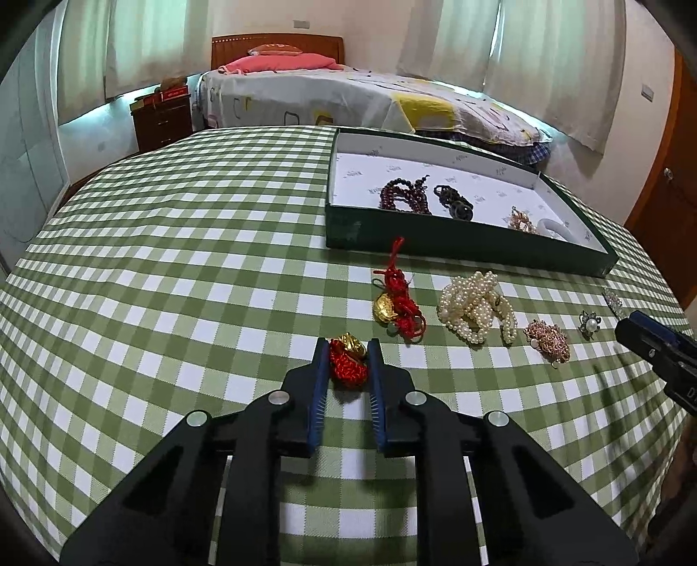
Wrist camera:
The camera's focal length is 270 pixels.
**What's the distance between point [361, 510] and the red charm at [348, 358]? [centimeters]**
7.1 centimeters

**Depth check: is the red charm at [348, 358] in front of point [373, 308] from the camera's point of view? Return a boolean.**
true

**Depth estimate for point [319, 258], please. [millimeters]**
182 millimeters

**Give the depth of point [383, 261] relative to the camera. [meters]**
0.187 meters

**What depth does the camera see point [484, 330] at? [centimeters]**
13.9 centimeters

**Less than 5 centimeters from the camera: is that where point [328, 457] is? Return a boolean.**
false

